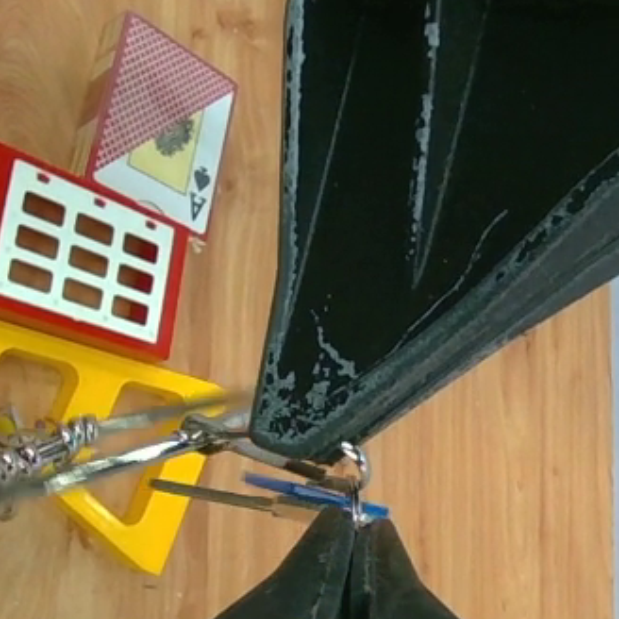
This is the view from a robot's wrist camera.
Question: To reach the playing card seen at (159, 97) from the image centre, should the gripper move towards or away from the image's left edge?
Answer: towards

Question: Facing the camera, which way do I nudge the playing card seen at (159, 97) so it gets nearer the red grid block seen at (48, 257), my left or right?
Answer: right

